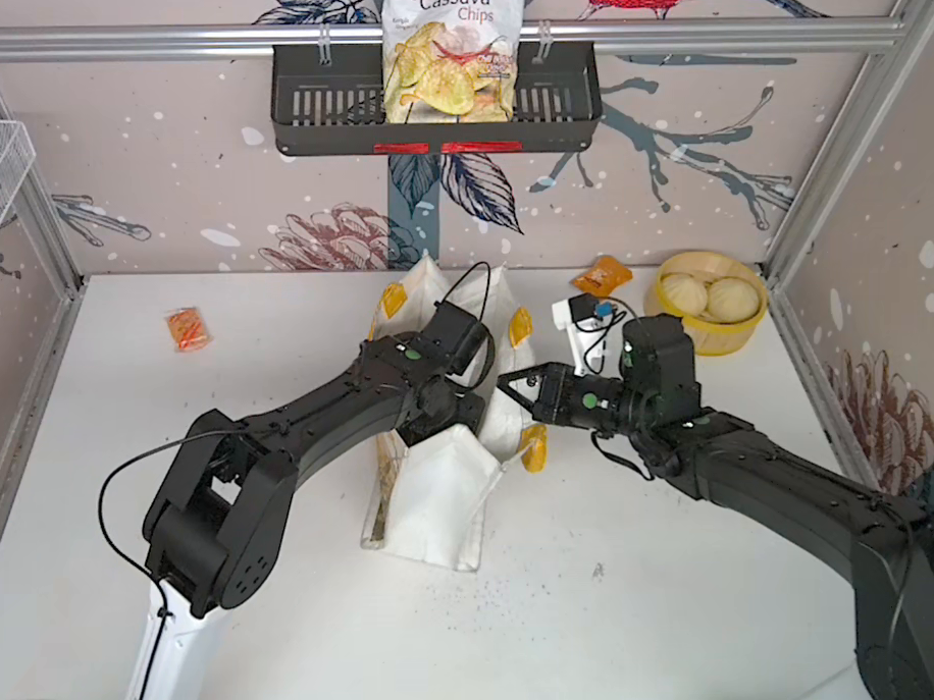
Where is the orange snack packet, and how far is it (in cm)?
(188, 330), 113.7 cm
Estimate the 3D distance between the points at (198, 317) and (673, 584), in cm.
77.1
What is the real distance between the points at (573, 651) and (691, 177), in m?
0.745
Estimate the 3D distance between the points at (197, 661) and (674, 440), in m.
0.453
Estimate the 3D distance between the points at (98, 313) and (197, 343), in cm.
19.3
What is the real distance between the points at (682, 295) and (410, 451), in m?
0.577
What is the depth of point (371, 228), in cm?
122.4
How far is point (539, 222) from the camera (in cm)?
122.3
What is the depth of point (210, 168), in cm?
113.9
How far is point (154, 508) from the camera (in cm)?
57.3
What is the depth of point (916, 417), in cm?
95.9
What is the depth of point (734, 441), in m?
0.644
